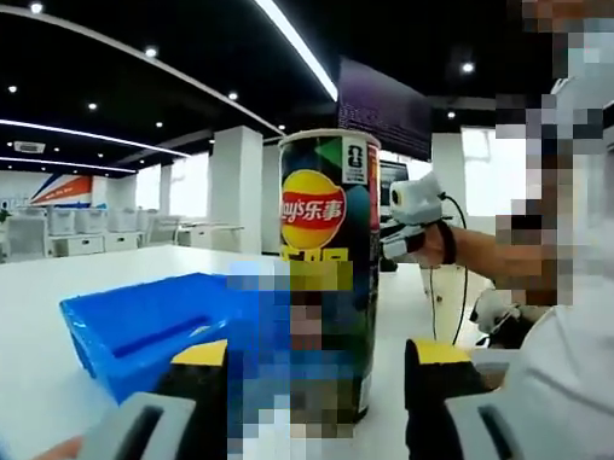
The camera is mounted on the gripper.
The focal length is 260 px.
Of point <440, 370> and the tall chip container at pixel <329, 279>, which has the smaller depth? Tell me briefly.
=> Point <440, 370> is the nearer one.
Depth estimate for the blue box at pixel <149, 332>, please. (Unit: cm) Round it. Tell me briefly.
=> 25 cm, roughly.
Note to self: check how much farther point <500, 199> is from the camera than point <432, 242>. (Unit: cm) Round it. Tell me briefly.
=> Estimated 326 cm.
